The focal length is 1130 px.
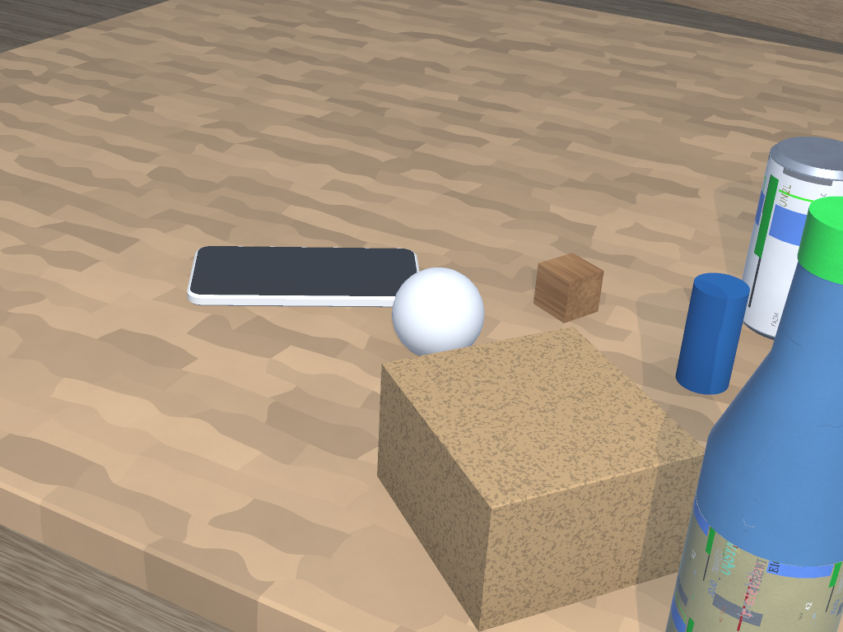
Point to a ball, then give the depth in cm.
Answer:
(437,311), 66.5 cm

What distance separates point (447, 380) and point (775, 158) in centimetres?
28.9

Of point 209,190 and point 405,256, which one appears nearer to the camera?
point 405,256

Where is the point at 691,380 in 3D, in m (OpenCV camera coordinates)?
(0.163, 0.039, 0.682)

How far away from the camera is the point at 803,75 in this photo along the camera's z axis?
1.26 meters

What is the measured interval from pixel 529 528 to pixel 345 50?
34.41 inches

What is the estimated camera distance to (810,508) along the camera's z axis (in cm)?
36.9

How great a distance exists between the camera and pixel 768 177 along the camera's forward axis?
71.2 centimetres

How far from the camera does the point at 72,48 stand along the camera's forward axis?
3.978ft

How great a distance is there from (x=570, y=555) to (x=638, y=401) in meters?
0.09

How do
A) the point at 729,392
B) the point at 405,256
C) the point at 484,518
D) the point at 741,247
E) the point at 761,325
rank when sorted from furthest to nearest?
the point at 741,247
the point at 405,256
the point at 761,325
the point at 729,392
the point at 484,518

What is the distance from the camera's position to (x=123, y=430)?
62.0 centimetres

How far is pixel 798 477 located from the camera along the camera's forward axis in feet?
1.21

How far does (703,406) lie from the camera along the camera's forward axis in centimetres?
67.1

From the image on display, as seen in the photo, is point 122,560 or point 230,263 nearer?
point 122,560

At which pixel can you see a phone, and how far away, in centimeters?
[299,276], 77.0 centimeters

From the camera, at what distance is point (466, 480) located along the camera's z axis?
0.49m

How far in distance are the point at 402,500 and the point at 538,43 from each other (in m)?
0.87

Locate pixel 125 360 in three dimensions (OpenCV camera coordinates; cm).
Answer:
(-17.9, 2.7, 68.1)
